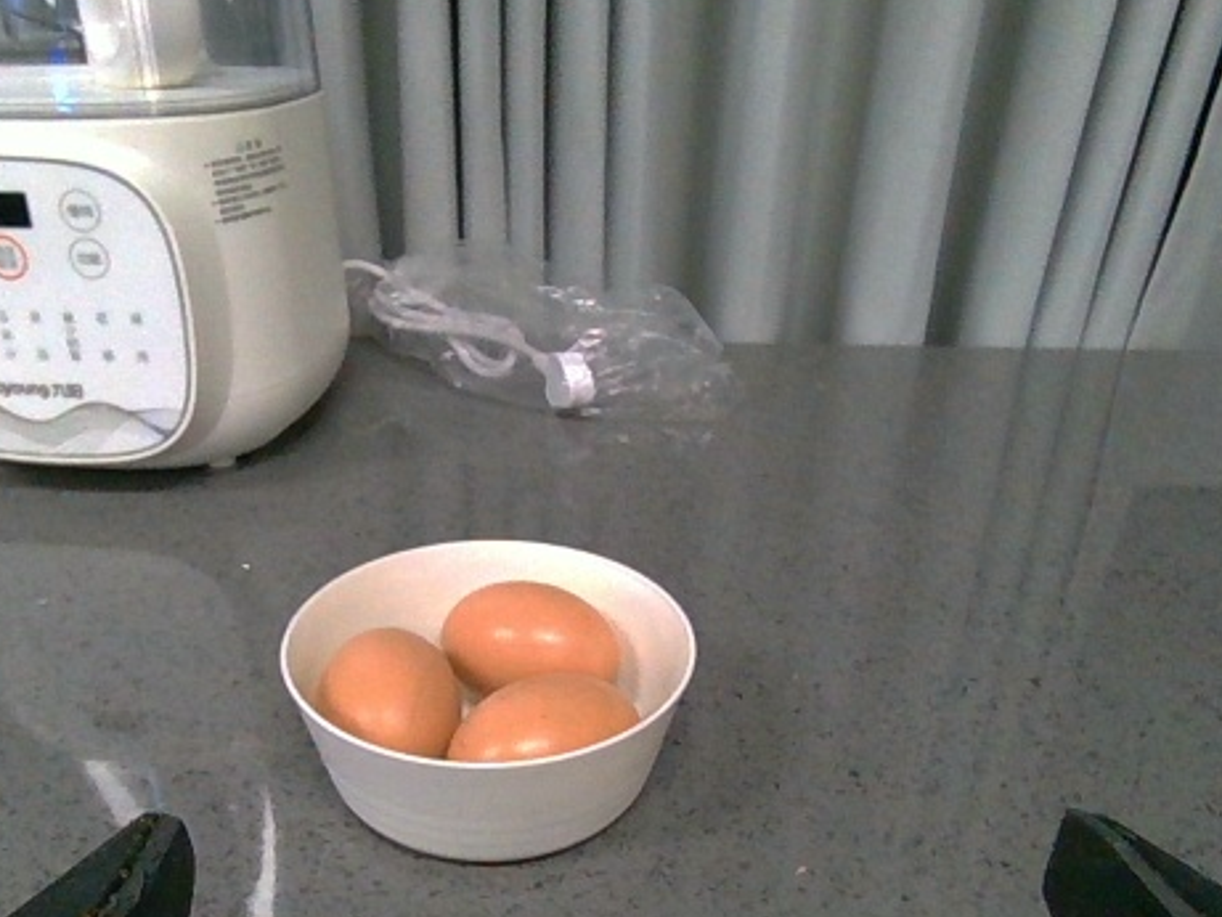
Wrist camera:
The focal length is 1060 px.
Which would you need a bigger bag to carry, the egg at (544, 714) or the white bowl at (502, 812)?
[1] the white bowl [2] the egg
1
Is it a mistake to try to cover the white bowl at (502, 812) with a cloth cut exactly to the outline of the egg at (544, 714)?
[1] yes [2] no
1
